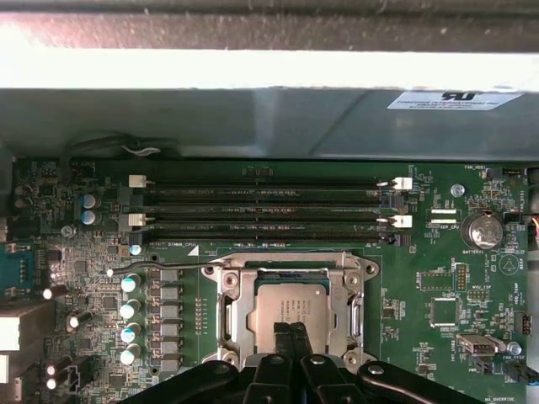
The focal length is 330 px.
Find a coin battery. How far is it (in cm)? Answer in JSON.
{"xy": [487, 228], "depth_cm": 19.1}
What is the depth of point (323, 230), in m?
0.19
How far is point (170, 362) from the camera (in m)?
0.19
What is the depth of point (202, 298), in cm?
19.3
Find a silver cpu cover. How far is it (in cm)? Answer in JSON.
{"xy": [237, 313], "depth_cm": 18.5}
